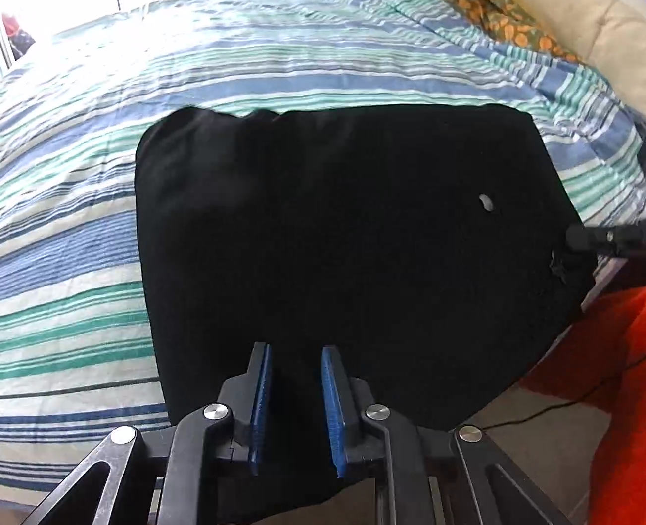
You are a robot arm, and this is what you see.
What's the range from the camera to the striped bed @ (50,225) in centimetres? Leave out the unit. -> 17.1
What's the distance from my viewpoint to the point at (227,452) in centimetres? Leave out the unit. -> 6.2
